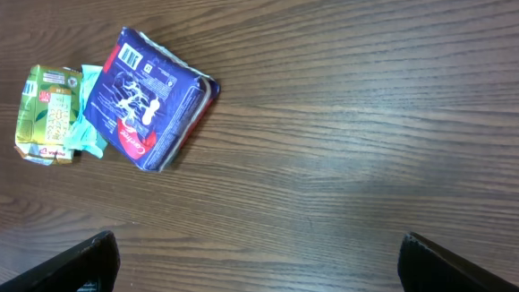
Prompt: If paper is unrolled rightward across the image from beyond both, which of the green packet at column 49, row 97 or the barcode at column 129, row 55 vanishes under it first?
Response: The green packet

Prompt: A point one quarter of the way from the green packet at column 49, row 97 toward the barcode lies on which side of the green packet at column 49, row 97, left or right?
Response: Right

